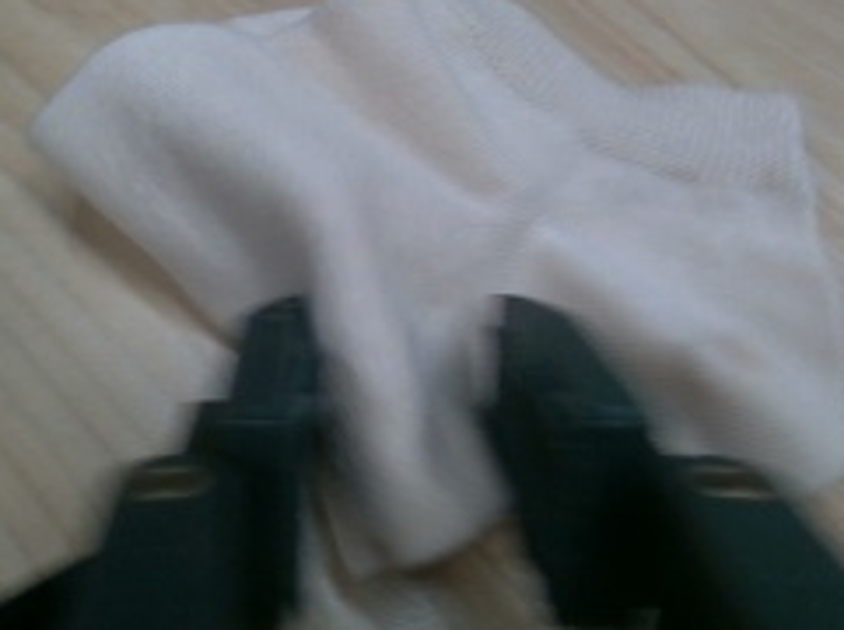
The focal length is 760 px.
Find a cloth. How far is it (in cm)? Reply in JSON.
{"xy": [365, 152], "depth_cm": 10.3}
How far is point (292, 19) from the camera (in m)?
0.125
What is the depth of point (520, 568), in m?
0.098
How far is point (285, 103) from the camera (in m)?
0.102
